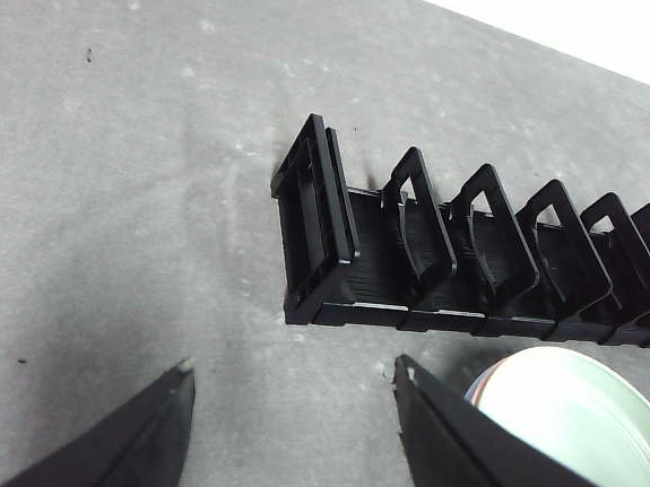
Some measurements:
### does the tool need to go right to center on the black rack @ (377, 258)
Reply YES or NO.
YES

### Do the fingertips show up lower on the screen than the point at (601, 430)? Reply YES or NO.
NO

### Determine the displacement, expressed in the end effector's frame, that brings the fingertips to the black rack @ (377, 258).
right 0.062 m, down 0.076 m and forward 0.272 m

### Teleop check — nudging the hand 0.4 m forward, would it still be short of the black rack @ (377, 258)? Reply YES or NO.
NO

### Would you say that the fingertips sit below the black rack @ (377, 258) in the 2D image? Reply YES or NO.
YES

